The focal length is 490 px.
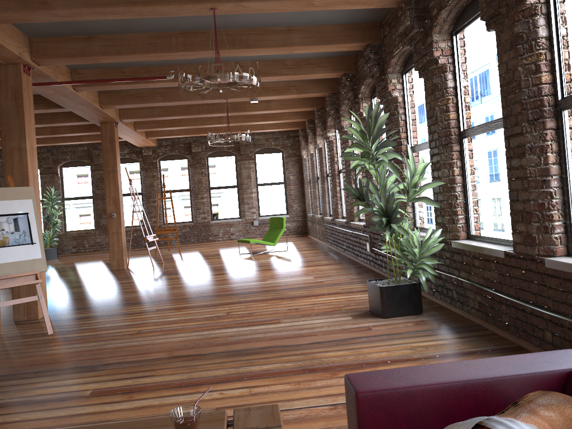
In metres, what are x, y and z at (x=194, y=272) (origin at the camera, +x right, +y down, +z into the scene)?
(-1.67, 1.47, 9.04)

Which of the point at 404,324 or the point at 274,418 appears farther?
the point at 404,324

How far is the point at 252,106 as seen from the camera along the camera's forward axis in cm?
1061

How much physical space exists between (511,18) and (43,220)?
13859 mm

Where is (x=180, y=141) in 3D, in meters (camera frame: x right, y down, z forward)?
(-3.23, -1.54, 15.19)

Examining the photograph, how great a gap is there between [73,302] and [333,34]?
5.06m

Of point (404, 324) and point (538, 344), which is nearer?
point (538, 344)

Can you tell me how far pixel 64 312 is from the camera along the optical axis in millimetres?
6232

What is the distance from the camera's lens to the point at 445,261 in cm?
496

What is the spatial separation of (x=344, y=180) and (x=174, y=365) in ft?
20.2

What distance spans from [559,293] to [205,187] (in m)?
12.9

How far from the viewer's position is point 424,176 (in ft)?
19.0

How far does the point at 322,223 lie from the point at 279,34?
6.75 metres

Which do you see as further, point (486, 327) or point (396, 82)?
point (396, 82)

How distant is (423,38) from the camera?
491cm

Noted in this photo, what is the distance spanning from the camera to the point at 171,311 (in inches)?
229

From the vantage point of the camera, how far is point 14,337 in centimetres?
514

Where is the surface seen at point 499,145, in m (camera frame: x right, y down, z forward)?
(1.77, -0.38, 4.10)

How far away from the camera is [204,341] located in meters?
4.42

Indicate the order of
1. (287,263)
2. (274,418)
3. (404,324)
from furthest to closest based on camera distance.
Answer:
(287,263), (404,324), (274,418)

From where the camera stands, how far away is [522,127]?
3.46 meters

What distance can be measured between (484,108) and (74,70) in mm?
5910

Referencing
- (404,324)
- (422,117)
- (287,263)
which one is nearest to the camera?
(404,324)
